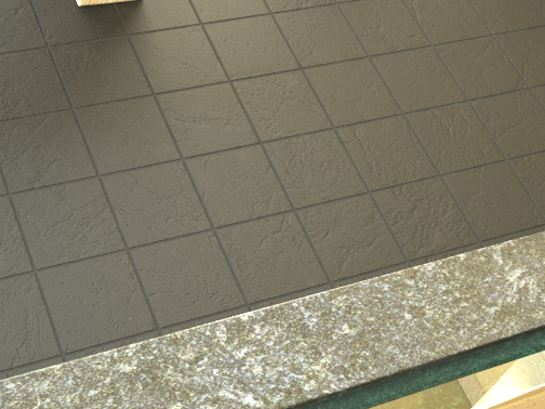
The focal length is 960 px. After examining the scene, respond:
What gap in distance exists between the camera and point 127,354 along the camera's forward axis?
1.38 meters

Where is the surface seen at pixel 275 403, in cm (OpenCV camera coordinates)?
(0, 29, 139)

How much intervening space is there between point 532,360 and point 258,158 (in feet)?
1.94

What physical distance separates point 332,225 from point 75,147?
18.6 inches

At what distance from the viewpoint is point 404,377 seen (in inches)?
60.5

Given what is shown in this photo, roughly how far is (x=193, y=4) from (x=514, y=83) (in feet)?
2.24

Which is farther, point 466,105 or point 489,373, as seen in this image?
point 466,105

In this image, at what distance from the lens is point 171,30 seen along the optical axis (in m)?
1.89

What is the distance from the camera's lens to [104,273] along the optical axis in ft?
5.06

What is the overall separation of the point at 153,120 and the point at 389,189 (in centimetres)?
45

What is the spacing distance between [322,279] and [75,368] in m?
0.47

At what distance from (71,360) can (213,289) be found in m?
0.30

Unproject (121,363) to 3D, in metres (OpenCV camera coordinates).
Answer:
(-0.22, 0.23, 1.37)

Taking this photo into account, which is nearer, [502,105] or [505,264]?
[505,264]

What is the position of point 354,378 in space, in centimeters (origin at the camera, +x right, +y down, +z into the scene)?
(12, 26, 144)

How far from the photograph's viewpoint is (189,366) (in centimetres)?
139

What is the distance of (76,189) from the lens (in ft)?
5.32

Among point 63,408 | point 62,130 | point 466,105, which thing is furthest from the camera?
point 466,105

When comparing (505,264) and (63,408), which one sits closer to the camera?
(63,408)

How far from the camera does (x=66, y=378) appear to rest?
1.34 m

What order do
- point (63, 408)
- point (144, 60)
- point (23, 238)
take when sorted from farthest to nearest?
1. point (144, 60)
2. point (23, 238)
3. point (63, 408)

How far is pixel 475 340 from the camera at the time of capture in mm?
1525

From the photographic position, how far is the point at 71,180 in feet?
5.35
